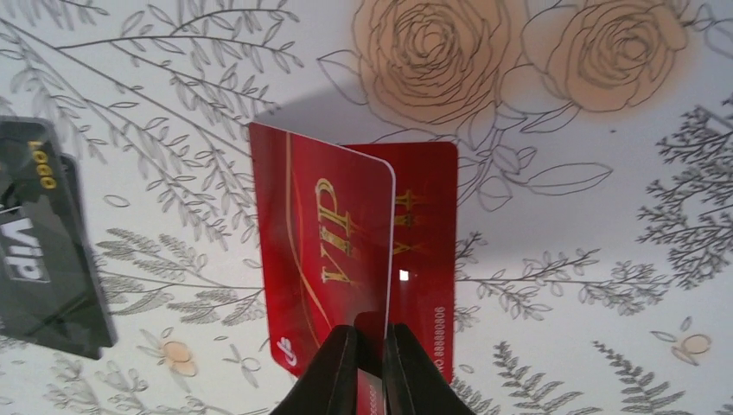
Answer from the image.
If the arm picks up objects in order from the left of the image to the right, which does it grab first, the black card located at column 52, row 309 or the red card located at column 423, row 162?
Answer:
the black card
If the arms must not cross, with one working from the image's left and the other from its right, which object goes to the left arm, the red card located at column 423, row 162 or the black card located at column 52, row 309?
Answer:
the black card
